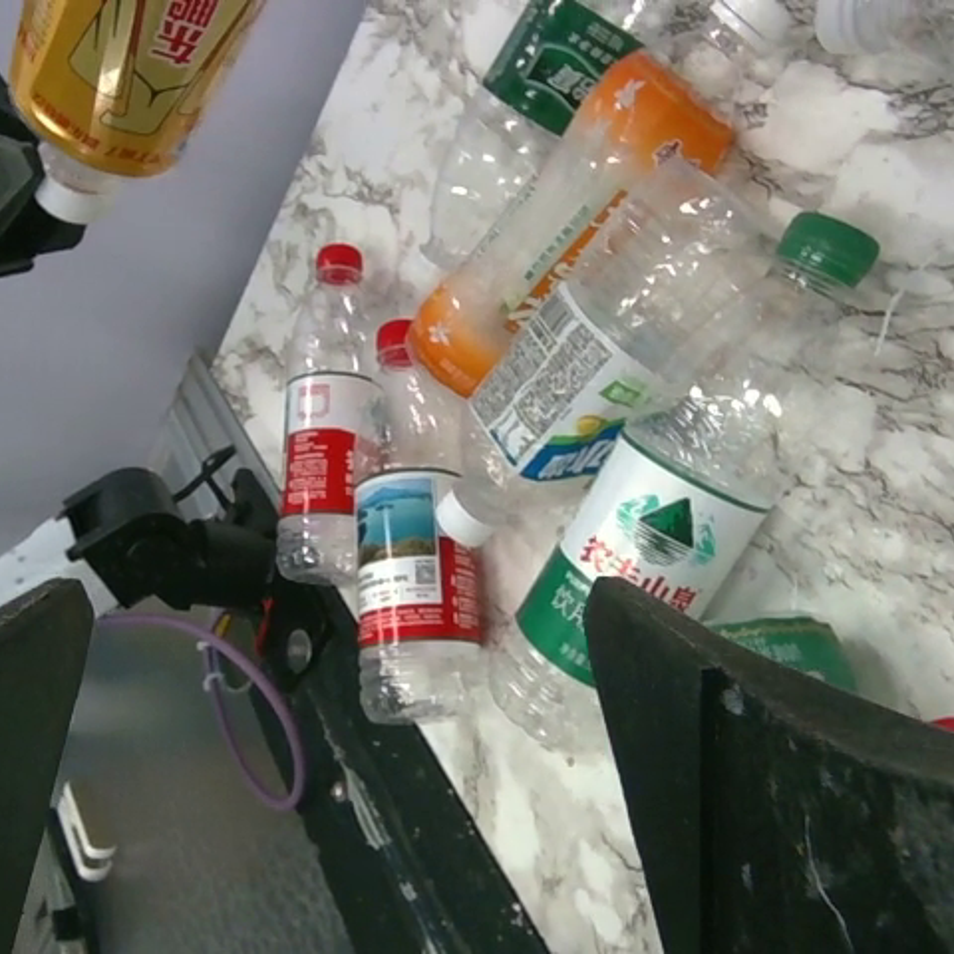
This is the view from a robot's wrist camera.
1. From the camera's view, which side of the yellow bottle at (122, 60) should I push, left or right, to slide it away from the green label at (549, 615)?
right
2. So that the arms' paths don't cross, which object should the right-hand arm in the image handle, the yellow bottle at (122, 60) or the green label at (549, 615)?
the green label
